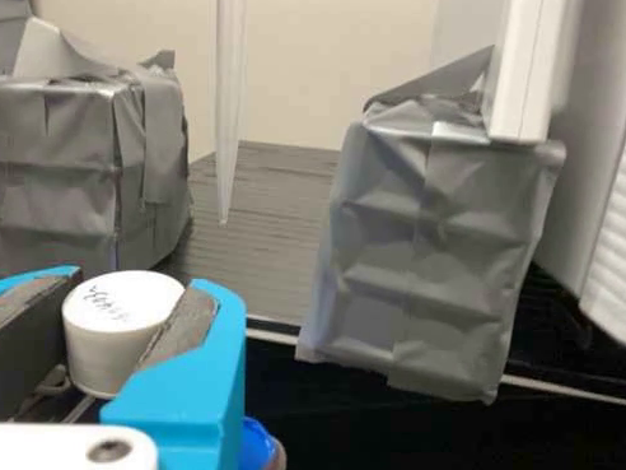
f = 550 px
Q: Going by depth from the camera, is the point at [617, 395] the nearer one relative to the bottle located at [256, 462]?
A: No.
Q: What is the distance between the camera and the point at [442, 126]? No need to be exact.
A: Around 23 cm.
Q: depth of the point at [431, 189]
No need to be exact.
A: It's roughly 23 cm from the lens.
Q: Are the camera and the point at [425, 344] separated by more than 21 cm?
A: Yes.
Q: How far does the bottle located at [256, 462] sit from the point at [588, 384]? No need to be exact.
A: Estimated: 17 cm.
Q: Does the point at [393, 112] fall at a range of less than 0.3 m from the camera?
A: Yes.
